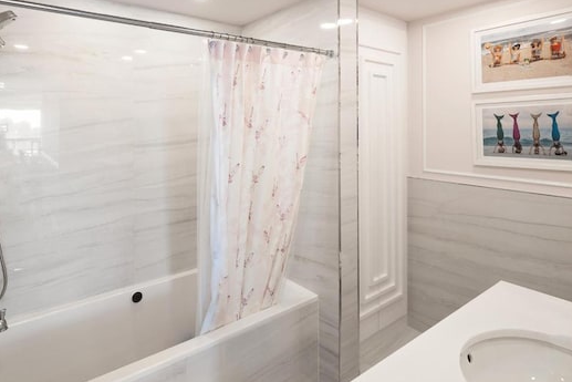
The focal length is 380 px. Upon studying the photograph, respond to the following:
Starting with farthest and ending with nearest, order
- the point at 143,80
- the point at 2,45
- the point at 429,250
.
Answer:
1. the point at 429,250
2. the point at 143,80
3. the point at 2,45

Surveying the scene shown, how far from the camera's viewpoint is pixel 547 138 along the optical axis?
2262 millimetres

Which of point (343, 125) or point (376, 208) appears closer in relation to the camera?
point (343, 125)

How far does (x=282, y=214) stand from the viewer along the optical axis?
2.08 metres

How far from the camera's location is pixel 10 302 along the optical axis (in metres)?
2.02

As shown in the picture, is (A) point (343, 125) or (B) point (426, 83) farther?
(B) point (426, 83)

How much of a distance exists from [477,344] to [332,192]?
3.99 ft

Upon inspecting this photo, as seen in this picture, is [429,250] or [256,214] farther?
[429,250]

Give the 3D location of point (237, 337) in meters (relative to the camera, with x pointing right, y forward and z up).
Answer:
(-0.25, 1.92, -0.75)

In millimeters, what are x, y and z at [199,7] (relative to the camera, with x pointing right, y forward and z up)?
(-561, 2428, 1187)

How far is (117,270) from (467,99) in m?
2.56

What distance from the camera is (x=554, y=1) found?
2.19m

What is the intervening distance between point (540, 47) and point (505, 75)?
22 centimetres

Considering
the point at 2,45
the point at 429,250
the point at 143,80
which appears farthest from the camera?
the point at 429,250

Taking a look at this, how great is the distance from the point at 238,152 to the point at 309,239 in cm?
87

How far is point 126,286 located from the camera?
7.99ft

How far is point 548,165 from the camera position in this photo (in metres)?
2.27

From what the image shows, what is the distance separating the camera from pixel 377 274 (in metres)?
2.77

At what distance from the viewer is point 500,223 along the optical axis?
2496mm

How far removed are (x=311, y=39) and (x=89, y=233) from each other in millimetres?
1810

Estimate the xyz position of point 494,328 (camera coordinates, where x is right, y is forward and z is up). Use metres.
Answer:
(0.68, 1.28, -0.45)

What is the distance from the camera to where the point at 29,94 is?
199 cm

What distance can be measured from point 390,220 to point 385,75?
104 cm
